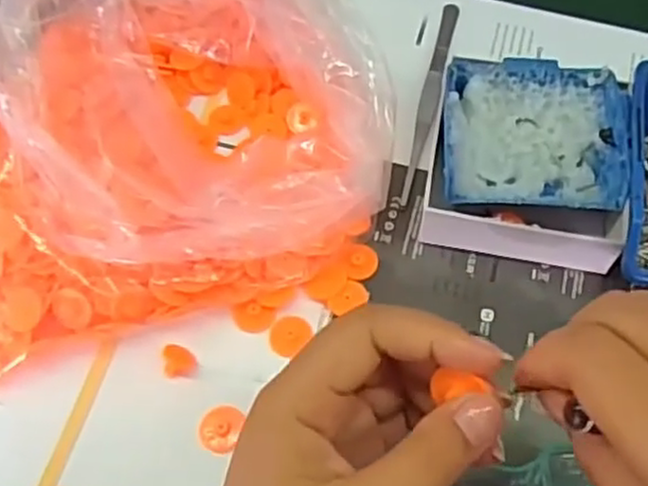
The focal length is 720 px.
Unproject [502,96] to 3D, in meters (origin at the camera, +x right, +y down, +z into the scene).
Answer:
(0.102, -0.084, 0.403)

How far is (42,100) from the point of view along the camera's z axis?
39.9cm

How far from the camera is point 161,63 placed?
44.6 cm

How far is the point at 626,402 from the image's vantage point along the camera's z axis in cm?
19.3

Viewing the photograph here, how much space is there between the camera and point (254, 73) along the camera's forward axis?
1.451ft

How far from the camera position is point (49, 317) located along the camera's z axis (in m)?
0.38

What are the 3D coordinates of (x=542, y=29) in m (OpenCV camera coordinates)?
(0.146, -0.143, 0.470)

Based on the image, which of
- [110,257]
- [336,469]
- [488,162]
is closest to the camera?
[336,469]

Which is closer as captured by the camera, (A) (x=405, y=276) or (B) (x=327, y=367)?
(B) (x=327, y=367)

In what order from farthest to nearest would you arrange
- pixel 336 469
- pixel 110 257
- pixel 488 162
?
pixel 488 162 → pixel 110 257 → pixel 336 469

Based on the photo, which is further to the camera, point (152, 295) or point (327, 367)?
point (152, 295)

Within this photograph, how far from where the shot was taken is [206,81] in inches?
17.73

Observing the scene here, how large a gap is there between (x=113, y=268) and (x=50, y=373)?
65 mm

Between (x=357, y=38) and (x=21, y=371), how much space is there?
247 millimetres

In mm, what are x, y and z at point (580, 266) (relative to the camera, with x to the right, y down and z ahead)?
(143, 13, 395)

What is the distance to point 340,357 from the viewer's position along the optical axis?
22.9cm

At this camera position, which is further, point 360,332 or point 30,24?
point 30,24

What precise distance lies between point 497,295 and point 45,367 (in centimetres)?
23.9

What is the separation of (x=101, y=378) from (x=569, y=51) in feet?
1.14

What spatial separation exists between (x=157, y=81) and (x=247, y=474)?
0.27 metres

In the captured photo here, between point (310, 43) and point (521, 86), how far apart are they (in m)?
0.12

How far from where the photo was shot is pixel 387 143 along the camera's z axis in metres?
0.39

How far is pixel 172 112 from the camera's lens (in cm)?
42.4
